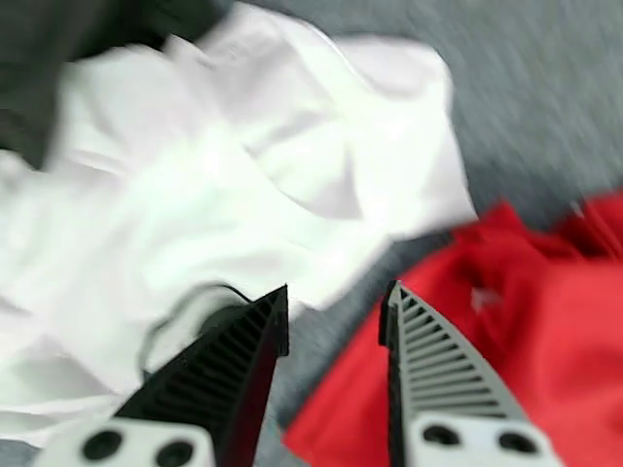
1. From where the camera is, is the white shirt located at 243,174 the more distant one compared to the red shirt located at 545,321? True or false?
true
2. From where the camera is, is pixel 313,292 the more distant one compared to pixel 566,340? True or false?
true
3. Estimate, in the real 3D scene, the distance from pixel 419,18 to the white shirt located at 243,174. [meters]
Estimated: 0.121 m.
4. What distance is there between the red shirt located at 545,321 and pixel 313,292 in meters?
They're about 0.097 m apart.
5. need distance pixel 276,218 to pixel 345,78
[meters]
Approximately 0.074 m.
6. What's the depth of pixel 347,37 in this frame in meters?
The camera is 0.223 m from pixel 347,37.
7. What's the length of the vector from pixel 347,37 to pixel 25,398 in meters?
About 0.229 m.
8. i need the depth for pixel 345,78
[meters]
0.211 m.
